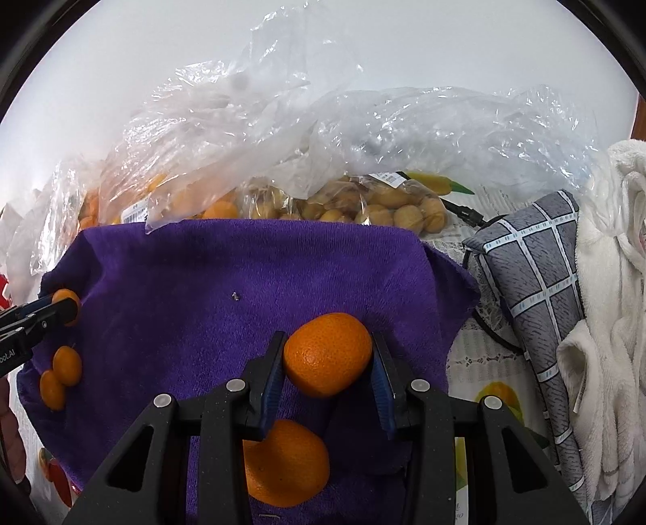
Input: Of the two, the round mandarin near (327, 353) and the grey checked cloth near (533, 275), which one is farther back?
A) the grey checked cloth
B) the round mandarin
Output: A
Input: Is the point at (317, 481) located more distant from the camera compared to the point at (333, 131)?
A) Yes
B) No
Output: B
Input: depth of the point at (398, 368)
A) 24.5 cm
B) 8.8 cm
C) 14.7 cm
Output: B
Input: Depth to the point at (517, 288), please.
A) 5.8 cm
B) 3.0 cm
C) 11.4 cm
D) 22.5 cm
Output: C
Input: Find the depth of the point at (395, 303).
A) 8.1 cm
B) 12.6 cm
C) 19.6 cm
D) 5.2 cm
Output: B
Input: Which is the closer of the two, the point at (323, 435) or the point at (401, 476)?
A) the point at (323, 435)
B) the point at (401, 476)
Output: B
